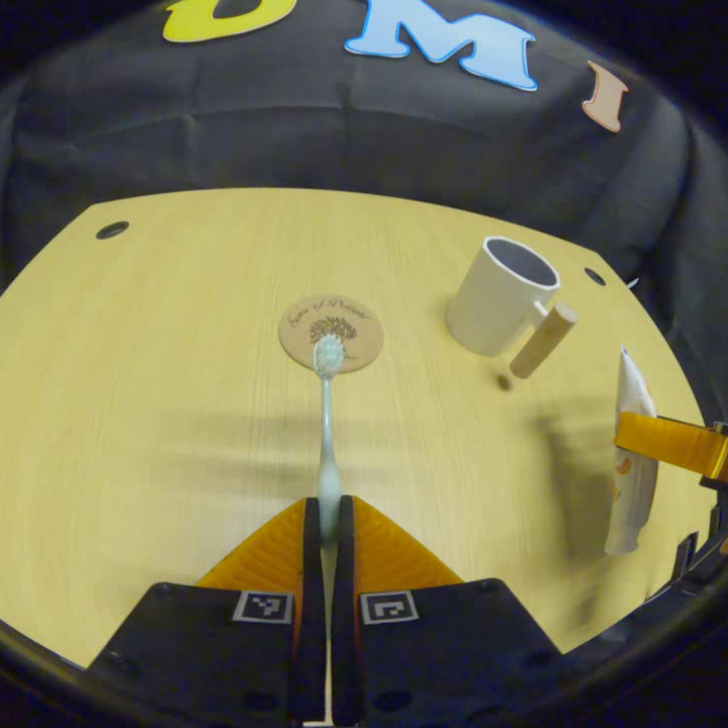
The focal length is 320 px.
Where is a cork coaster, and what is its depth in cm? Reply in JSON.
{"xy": [322, 314], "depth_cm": 32.6}
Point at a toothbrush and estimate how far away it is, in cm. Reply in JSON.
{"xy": [331, 483], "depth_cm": 14.4}
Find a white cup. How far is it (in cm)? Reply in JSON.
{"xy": [511, 286], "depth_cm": 24.0}
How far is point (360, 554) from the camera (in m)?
0.10
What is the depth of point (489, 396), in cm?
28.6
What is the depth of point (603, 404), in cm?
28.8
